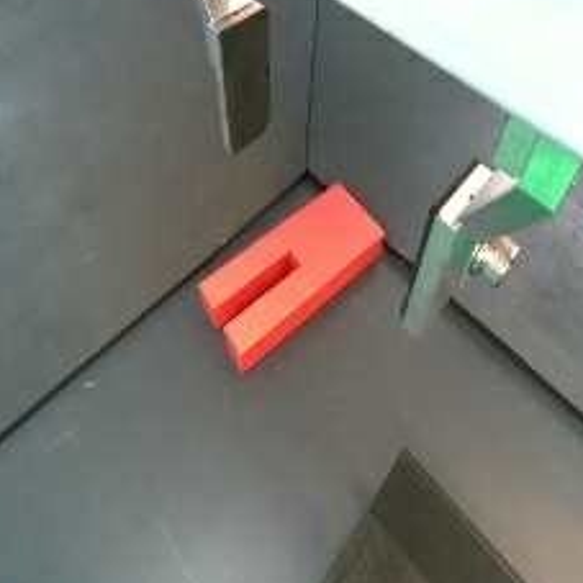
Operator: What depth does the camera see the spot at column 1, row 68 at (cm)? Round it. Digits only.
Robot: 28
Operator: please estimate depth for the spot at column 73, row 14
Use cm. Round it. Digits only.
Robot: 30
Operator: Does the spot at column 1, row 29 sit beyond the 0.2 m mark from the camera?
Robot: yes
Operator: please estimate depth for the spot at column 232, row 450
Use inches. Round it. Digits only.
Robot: 11
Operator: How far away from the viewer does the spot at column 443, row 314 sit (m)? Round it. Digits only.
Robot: 0.34
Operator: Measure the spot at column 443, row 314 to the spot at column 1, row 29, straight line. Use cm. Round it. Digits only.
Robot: 37
